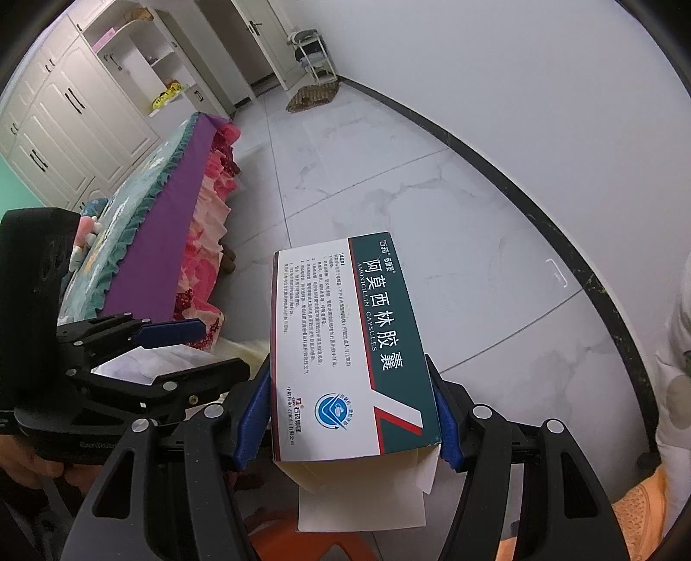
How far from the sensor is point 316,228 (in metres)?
0.970

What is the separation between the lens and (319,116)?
1548mm

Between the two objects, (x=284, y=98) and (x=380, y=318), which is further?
(x=284, y=98)

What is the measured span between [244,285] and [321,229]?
35.4 centimetres

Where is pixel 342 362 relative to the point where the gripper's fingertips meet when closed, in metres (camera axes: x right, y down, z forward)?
(-0.002, -0.010, -0.031)

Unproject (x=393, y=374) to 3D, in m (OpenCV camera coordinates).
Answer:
(0.017, 0.030, 0.092)

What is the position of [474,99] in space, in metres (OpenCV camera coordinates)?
(0.430, -0.641, 0.634)

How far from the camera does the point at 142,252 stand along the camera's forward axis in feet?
1.602

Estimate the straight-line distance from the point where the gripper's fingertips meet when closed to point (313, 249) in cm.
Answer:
6.1

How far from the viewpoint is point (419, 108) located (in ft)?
3.374

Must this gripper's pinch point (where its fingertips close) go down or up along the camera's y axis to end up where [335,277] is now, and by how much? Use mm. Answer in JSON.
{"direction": "up", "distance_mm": 43}

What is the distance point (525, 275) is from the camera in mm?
628

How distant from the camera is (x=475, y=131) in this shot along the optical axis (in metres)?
0.748

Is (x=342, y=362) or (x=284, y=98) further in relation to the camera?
(x=284, y=98)

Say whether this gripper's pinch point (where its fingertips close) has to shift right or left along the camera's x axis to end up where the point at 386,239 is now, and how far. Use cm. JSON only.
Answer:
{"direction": "right", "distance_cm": 1.9}

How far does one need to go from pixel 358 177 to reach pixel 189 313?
0.833 metres

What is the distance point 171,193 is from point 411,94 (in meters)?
1.132

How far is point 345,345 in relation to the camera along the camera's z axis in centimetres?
10.2

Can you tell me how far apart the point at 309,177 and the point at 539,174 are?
96.4 centimetres

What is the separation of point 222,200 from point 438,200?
887mm

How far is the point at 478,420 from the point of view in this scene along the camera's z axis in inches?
2.71

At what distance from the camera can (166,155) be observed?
0.737 meters

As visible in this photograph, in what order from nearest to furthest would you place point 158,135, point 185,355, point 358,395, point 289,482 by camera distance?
point 358,395
point 185,355
point 289,482
point 158,135

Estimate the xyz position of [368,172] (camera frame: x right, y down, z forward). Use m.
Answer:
(0.098, -0.502, 1.040)

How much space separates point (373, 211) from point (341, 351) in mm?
882

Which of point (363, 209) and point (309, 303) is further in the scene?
point (363, 209)

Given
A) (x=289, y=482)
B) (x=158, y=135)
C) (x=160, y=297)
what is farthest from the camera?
(x=158, y=135)
